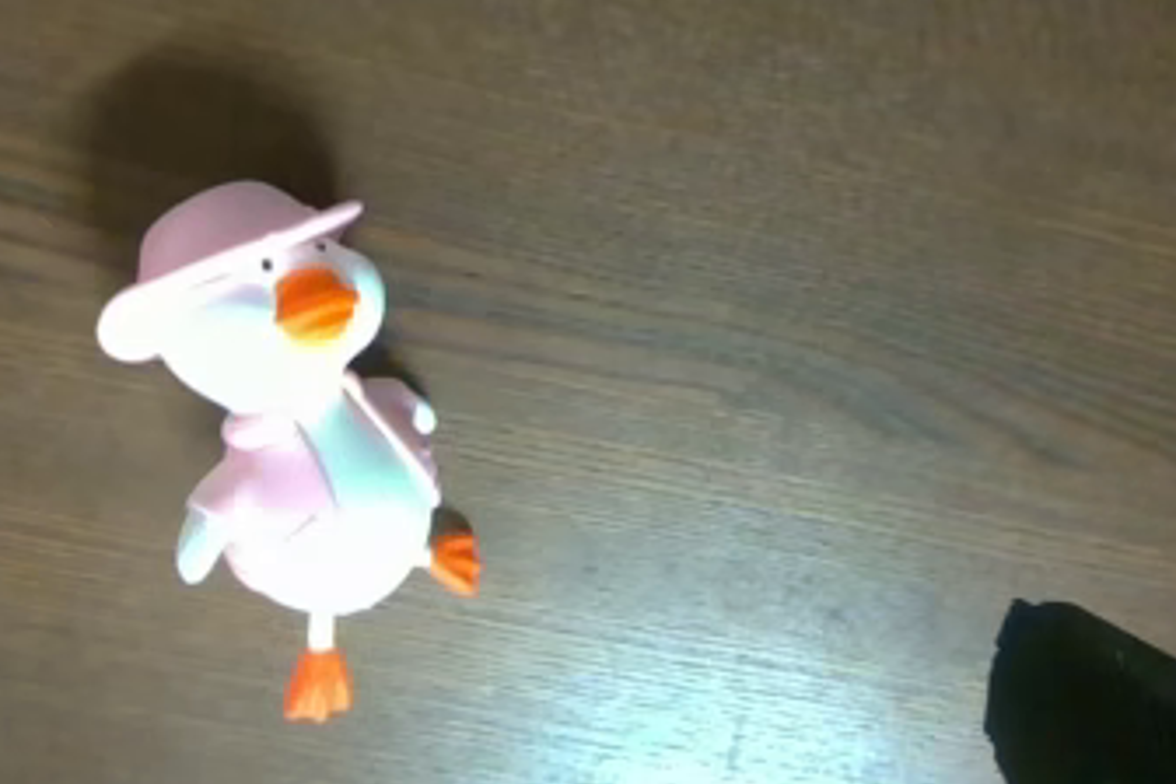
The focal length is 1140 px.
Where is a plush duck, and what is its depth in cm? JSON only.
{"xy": [250, 306], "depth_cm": 24.6}
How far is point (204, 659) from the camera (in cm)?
31.0
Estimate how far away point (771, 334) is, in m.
0.31
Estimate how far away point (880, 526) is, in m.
0.32
